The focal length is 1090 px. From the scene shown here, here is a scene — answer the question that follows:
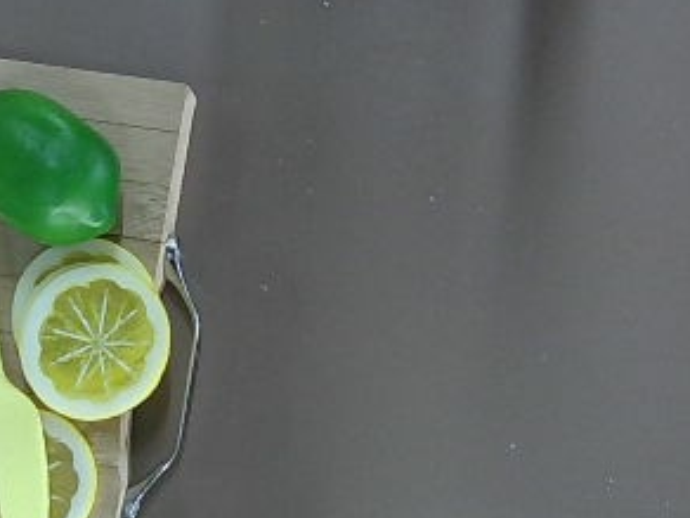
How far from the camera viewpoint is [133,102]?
43.3 centimetres

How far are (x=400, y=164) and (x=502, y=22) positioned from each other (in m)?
0.07

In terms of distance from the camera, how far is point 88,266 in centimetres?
41.0

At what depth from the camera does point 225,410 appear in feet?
1.42

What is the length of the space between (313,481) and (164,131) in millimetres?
150

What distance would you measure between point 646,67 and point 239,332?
19.2 centimetres

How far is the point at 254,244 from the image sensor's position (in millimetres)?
440

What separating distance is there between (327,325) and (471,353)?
5.8 centimetres

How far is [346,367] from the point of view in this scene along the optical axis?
0.43 m

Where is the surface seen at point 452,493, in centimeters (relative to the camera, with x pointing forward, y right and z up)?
(42.6, 4.1, -9.1)

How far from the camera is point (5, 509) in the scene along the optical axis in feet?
1.33

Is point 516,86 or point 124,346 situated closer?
point 124,346

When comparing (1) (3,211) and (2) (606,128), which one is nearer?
(1) (3,211)

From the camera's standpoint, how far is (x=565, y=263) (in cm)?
43.6

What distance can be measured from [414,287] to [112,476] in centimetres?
14.0

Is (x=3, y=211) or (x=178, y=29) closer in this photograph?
(x=3, y=211)

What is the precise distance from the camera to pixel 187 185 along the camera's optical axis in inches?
17.45

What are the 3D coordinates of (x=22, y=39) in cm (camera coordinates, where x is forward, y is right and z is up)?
(45.3, -13.5, 9.2)

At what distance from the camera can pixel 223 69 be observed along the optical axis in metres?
0.45

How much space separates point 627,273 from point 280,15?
0.17m

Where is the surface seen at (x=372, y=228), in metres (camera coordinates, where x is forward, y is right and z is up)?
(0.439, 0.011, 0.012)
